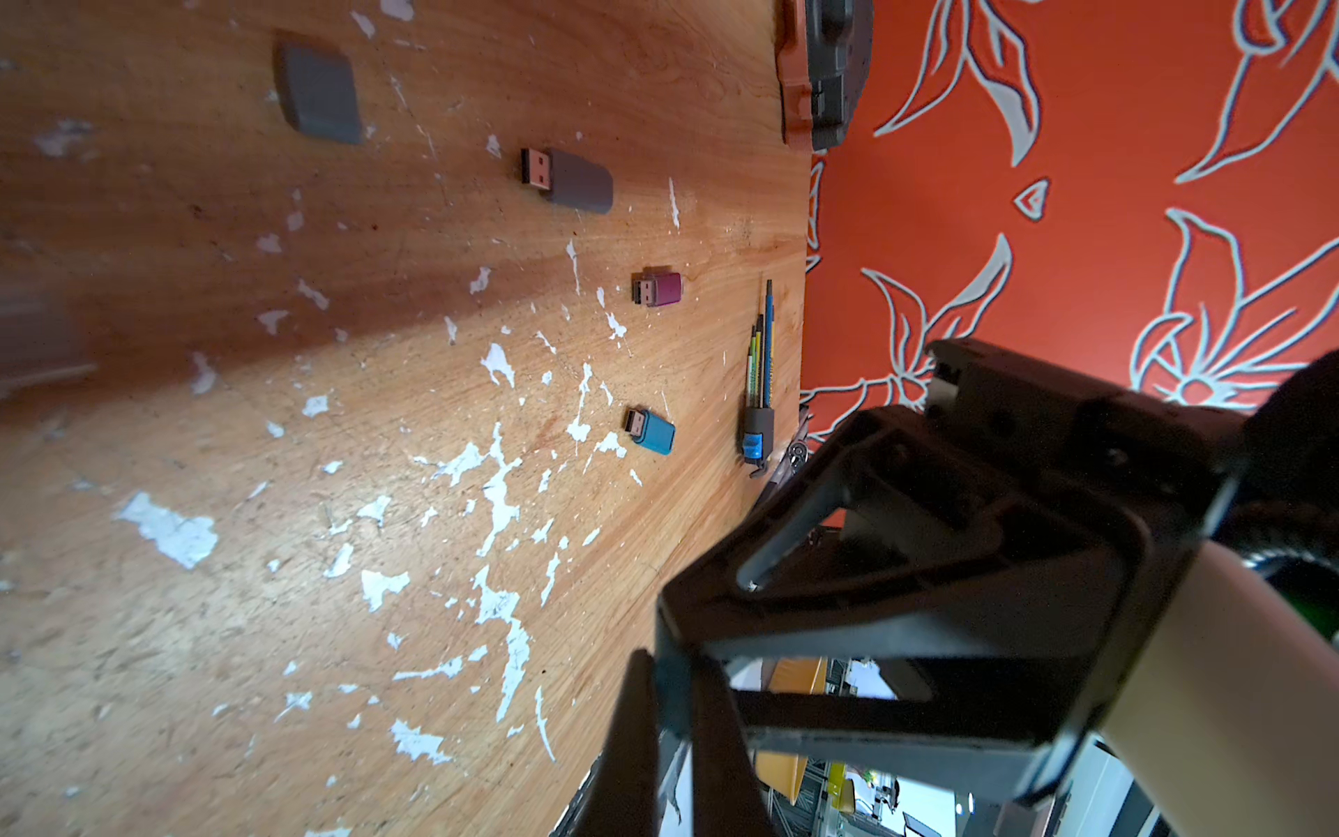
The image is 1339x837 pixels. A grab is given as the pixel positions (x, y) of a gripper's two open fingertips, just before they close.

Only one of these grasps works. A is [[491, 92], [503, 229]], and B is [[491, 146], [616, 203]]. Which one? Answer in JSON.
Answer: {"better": "B", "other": "misses"}

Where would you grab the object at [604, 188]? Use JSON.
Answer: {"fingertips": [[562, 124], [566, 238]]}

